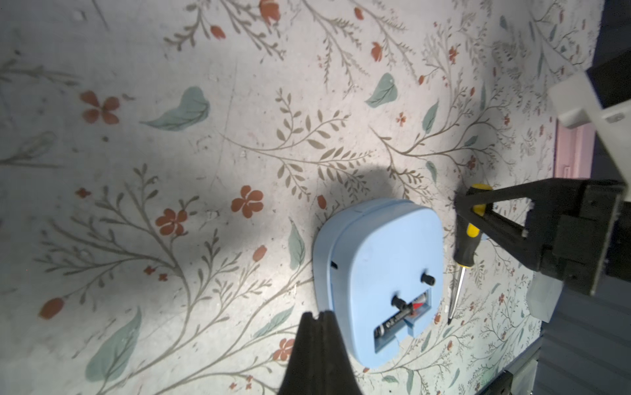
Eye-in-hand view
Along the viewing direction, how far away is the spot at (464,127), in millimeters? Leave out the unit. 221
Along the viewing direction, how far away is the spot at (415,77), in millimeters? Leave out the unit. 175
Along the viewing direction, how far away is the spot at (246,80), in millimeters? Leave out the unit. 110
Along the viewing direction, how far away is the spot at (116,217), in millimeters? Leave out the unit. 90
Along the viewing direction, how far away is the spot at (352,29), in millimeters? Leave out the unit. 139
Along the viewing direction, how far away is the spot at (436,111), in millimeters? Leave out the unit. 195
